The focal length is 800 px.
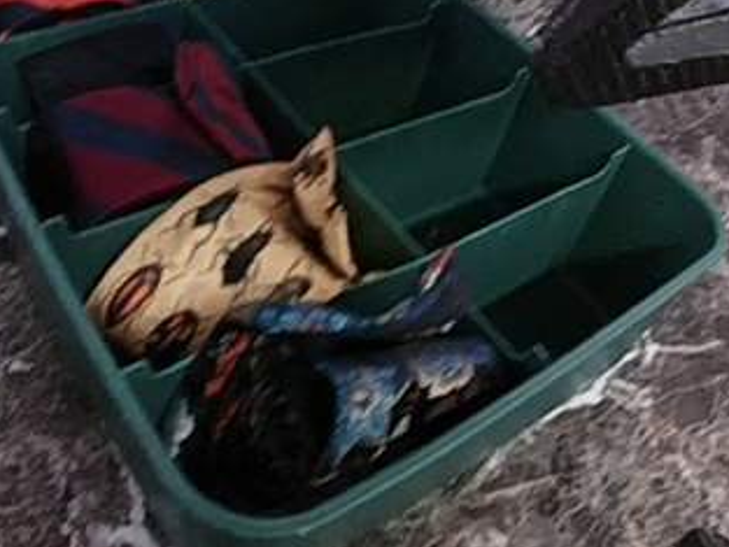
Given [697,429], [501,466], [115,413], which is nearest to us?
[115,413]

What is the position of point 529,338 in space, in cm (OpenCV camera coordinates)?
(7.1, 2.9, 34.0)

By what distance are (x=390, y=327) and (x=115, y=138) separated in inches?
4.93

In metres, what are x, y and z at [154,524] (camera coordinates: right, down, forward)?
(-0.071, 0.088, 0.260)

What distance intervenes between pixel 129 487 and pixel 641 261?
0.226 metres

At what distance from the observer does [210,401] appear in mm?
240

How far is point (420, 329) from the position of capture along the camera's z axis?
0.216 metres

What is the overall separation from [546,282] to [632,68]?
24.7cm

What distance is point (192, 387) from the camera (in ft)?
0.761

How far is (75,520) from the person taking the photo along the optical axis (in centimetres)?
25.4

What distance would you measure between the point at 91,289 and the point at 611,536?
0.214 metres

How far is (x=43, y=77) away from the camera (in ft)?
1.023

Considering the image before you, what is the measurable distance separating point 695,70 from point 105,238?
194mm

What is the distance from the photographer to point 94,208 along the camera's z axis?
25.0 centimetres

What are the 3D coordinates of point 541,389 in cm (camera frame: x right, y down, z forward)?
(5.1, 3.4, 22.7)

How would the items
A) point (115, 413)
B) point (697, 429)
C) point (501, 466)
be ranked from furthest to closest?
point (697, 429) > point (501, 466) > point (115, 413)

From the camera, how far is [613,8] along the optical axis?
0.364ft

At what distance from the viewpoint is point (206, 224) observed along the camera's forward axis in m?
0.260

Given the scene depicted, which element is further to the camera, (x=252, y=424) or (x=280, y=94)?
(x=280, y=94)

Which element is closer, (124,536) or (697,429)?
(124,536)

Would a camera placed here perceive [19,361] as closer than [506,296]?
Yes

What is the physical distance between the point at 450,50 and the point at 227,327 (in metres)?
0.218

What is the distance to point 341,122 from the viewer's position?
38.4cm
